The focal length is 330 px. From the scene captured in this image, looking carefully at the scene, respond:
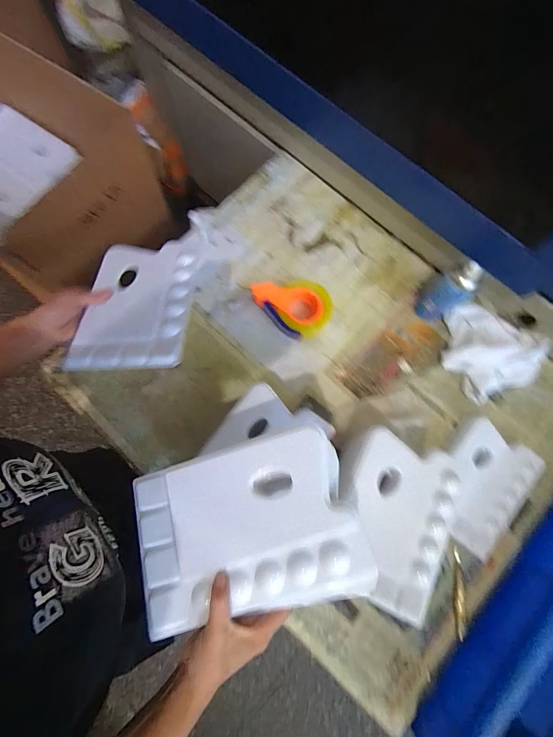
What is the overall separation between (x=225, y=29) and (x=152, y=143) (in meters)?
0.809

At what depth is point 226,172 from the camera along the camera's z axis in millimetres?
1442

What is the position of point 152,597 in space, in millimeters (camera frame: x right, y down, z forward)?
(-129, 237, 342)

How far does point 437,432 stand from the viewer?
70.7 centimetres

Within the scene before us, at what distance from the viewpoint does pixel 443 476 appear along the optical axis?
51.5 cm

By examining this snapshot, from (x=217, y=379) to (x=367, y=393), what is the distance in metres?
0.330

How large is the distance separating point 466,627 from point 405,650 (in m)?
0.121

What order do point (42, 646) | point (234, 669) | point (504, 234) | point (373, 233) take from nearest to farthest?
point (234, 669) < point (42, 646) < point (504, 234) < point (373, 233)

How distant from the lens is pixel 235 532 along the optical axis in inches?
14.11

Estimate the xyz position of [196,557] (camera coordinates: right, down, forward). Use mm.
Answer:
(-86, 203, 354)

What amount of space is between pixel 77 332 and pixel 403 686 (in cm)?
82.5

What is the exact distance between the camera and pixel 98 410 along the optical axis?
2.316 ft

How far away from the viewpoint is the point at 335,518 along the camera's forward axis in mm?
345

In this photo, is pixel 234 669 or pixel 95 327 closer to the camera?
pixel 234 669

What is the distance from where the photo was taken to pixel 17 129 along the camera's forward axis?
847 millimetres

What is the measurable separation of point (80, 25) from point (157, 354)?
5.325 feet

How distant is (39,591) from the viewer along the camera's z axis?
0.735 ft

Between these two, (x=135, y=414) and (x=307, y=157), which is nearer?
(x=135, y=414)

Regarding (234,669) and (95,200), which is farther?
(95,200)

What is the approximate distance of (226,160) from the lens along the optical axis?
1.377 m

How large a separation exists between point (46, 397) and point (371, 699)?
2.789 feet

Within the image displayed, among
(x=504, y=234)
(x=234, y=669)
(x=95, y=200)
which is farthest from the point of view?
(x=95, y=200)

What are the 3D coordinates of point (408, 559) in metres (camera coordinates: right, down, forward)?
(0.190, 0.275, 0.478)
